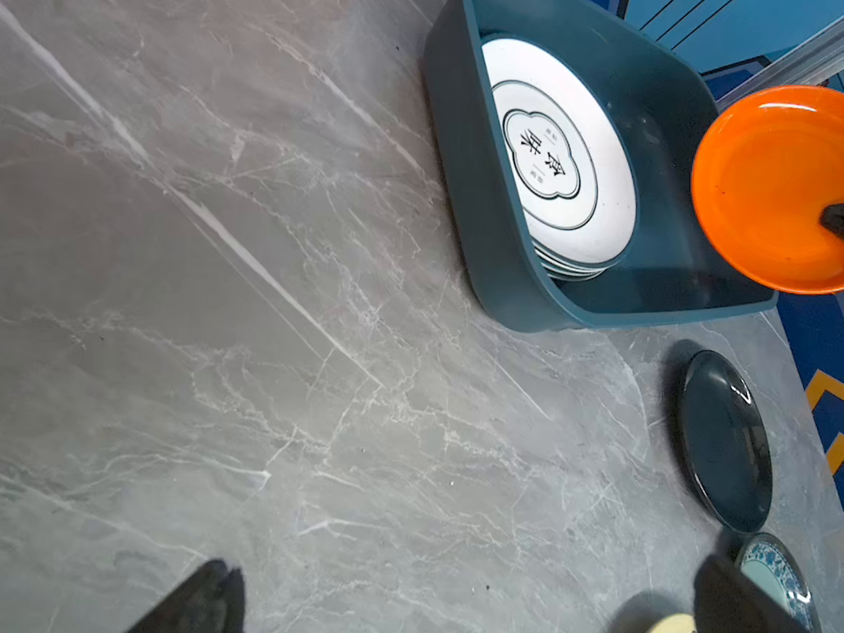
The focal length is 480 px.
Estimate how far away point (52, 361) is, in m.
0.179
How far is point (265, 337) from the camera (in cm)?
22.8
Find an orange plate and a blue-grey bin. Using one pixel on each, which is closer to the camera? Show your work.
Orange plate: pixel (798, 149), depth ≈ 37.5 cm
Blue-grey bin: pixel (670, 284), depth ≈ 47.7 cm
Comparison: 37.5 < 47.7
Closer: orange plate
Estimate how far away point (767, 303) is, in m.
0.431
